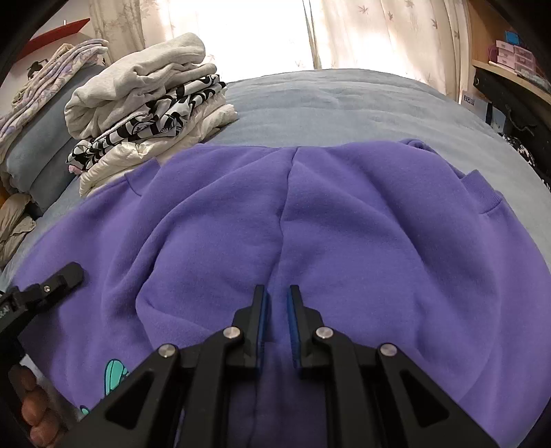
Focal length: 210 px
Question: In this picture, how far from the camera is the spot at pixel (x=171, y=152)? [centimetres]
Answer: Roughly 30 centimetres from the viewpoint.

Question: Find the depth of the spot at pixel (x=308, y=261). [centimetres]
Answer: Around 12 centimetres.

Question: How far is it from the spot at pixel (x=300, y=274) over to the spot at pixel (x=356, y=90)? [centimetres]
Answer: About 60 centimetres apart.

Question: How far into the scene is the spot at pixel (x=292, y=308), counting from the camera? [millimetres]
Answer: Roughly 93 millimetres.

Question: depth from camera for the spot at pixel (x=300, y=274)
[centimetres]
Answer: The camera is 11 centimetres from the spot at pixel (x=300, y=274).

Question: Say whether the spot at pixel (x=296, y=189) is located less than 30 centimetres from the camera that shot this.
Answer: yes

